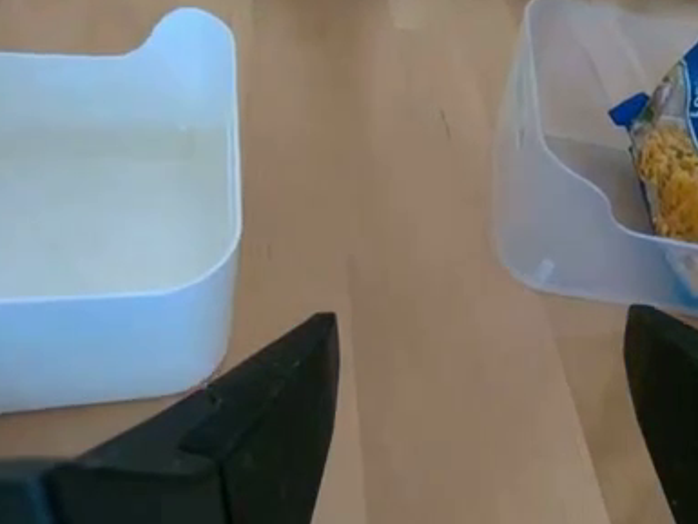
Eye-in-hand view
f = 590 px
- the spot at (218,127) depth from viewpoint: 28.1 centimetres
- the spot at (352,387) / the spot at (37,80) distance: 18.4 centimetres
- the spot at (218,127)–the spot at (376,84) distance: 11.8 centimetres
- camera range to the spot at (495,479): 21.9 centimetres
